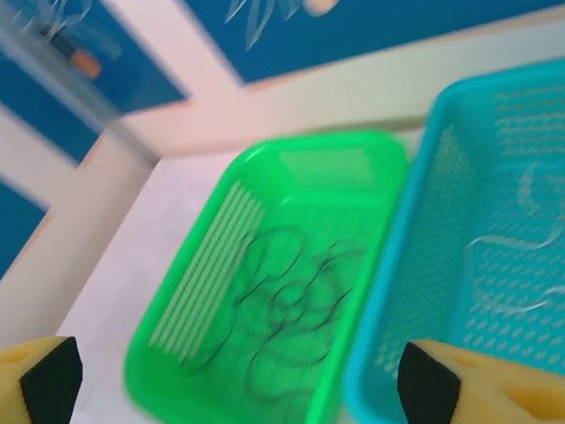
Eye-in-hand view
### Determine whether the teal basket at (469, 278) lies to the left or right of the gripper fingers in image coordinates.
right

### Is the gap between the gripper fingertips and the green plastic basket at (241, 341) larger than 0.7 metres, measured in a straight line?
no

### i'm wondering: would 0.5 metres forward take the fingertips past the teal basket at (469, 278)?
yes

